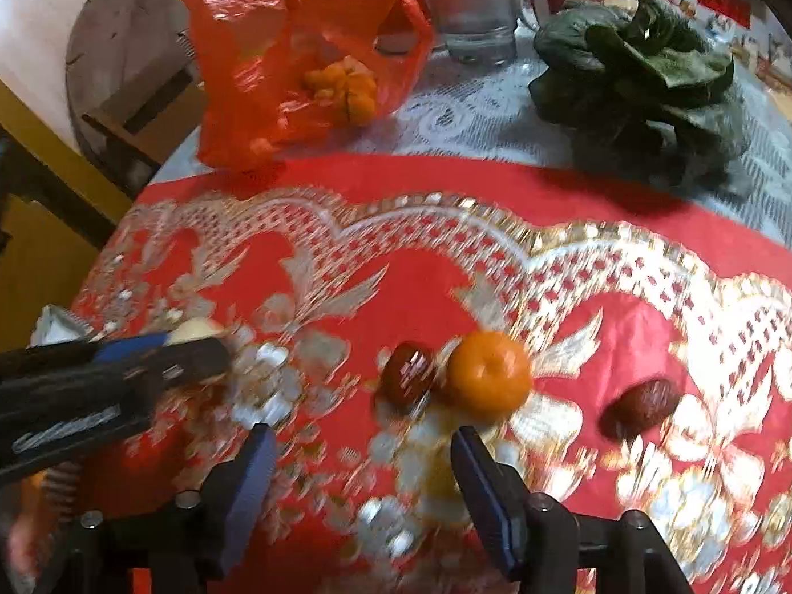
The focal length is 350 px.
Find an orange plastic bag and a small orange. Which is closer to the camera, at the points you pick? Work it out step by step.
Orange plastic bag: at (254, 48), depth ~ 14.4 cm
Small orange: at (489, 375), depth ~ 11.1 cm
Comparison: 11.1 < 14.4
Answer: small orange
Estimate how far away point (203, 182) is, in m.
0.309
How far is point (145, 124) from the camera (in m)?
0.598
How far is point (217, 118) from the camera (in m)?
0.234
